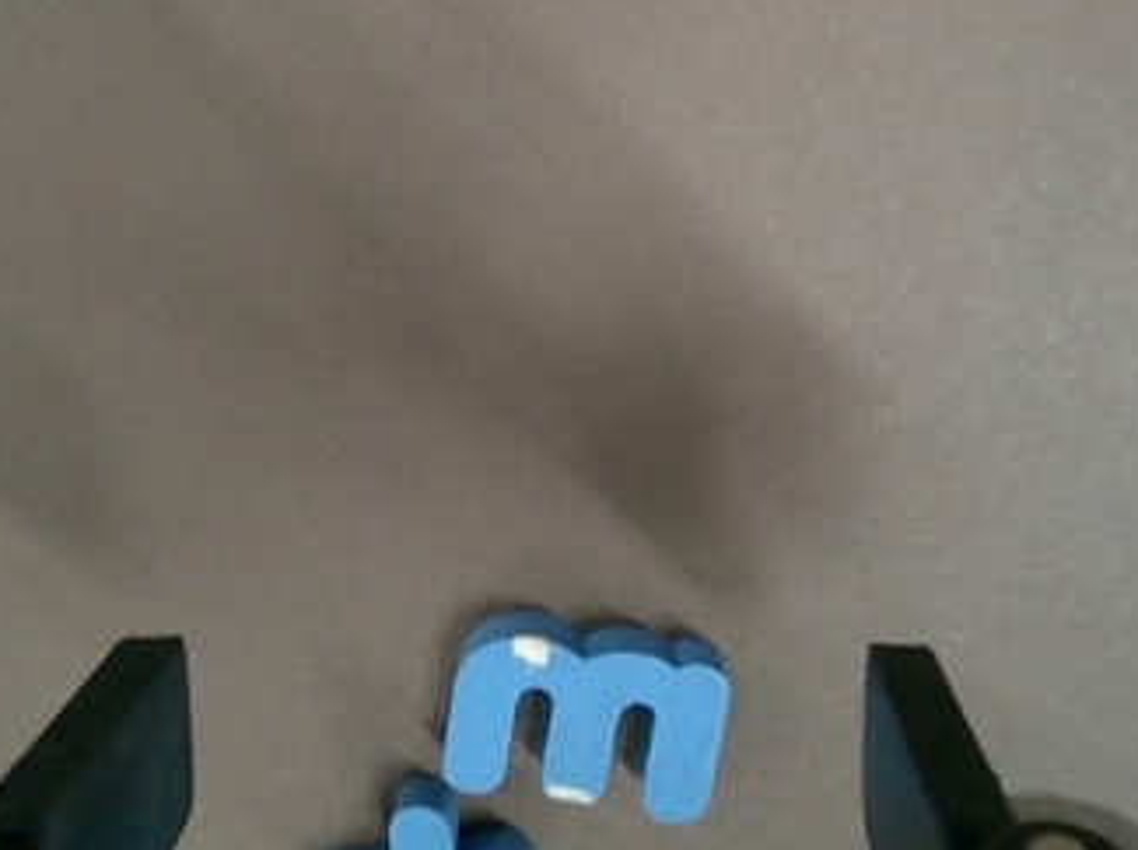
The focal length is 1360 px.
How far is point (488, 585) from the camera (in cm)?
17.9
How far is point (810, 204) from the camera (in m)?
0.170
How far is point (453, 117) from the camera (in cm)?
16.8
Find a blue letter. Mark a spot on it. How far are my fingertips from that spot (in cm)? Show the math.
Where the fingertips would meet: at (524, 737), depth ≈ 16.4 cm
Blue letter: at (611, 673), depth ≈ 17.5 cm
Ahead = object depth - fingertip depth = 17.5 - 16.4 = 1.1 cm
Right of the fingertips ≈ 1.0 cm
Down from the fingertips ≈ -0.4 cm
Distance = sqrt(ahead^2 + right^2 + down^2) = sqrt(1.1^2 + 1.0^2 + (-0.4)^2) = 1.5 cm
